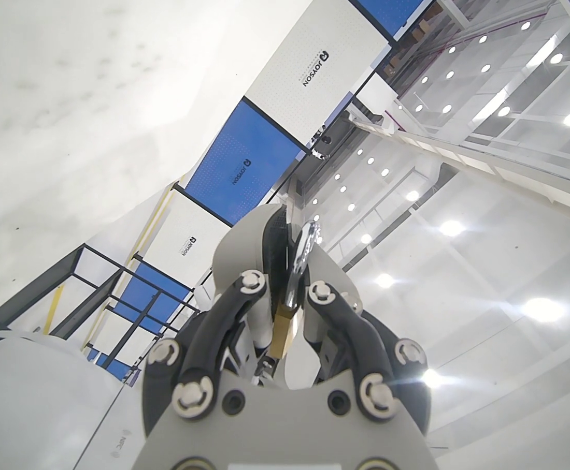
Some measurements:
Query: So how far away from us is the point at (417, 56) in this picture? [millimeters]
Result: 9083 mm
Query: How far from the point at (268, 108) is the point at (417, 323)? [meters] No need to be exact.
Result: 6.73 m
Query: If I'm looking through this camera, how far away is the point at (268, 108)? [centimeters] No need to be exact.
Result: 309 cm
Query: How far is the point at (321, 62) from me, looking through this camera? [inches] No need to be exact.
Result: 110 in
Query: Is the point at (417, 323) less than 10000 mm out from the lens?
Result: yes
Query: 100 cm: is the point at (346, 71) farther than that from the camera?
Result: yes
